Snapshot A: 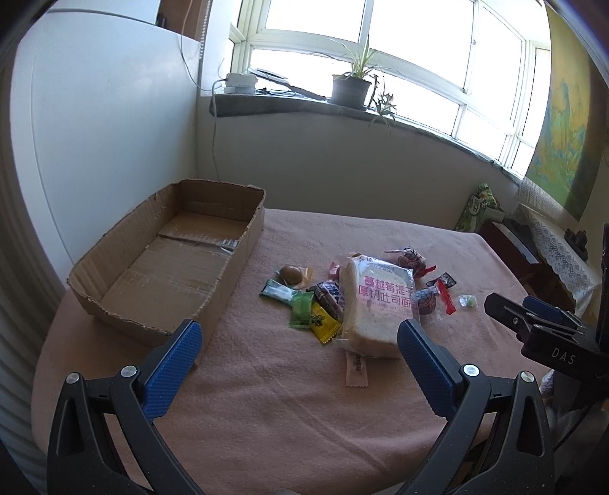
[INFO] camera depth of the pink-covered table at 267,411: 0.16 m.
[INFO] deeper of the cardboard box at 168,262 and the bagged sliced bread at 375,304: The cardboard box.
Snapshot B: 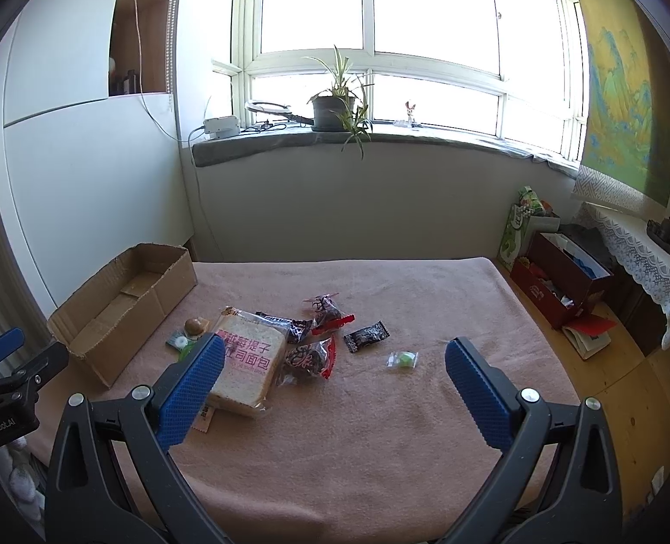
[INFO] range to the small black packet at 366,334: 0.32 m.
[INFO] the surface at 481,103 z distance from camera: 1.24 m.
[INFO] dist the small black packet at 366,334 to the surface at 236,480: 0.22 m.
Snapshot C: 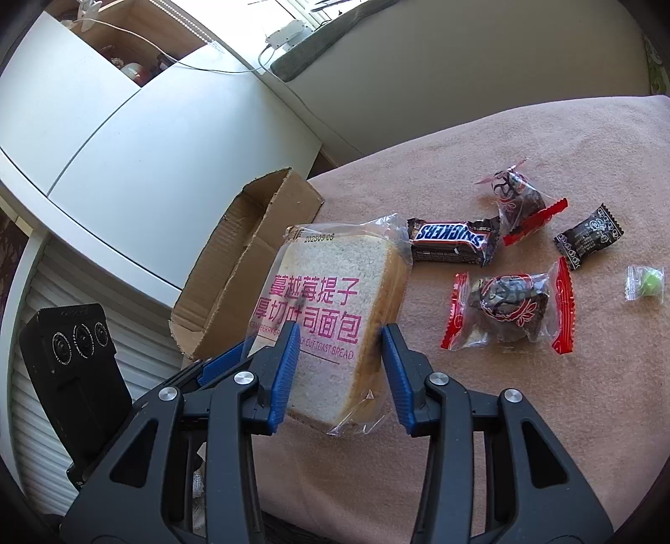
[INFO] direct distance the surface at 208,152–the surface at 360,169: 0.38 m.
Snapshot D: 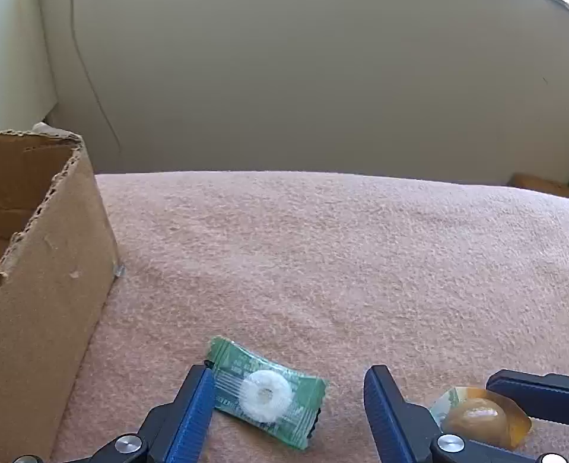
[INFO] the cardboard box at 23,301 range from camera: 0.08 m.
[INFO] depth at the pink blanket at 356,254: 0.17 m.
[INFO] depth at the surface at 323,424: 0.11 m.
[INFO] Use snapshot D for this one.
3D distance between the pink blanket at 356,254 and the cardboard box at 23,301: 0.14 m.
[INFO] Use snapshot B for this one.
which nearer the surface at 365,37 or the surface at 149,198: The surface at 149,198.
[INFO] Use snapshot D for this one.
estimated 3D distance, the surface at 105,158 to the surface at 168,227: 0.54 m.
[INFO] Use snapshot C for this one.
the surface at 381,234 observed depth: 0.12 m.
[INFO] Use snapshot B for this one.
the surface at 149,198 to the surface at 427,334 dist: 0.76 m.
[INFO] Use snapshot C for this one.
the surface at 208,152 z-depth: 0.49 m.
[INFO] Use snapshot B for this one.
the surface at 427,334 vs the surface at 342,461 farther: The surface at 427,334.
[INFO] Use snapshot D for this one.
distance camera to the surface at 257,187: 0.19 m.
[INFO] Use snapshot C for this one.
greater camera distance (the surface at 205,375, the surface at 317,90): The surface at 317,90.
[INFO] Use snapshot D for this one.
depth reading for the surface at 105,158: 0.61 m.
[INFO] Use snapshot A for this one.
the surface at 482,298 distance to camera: 0.31 m.
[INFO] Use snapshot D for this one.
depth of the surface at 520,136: 0.66 m.
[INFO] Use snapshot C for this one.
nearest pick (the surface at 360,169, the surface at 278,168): The surface at 360,169.
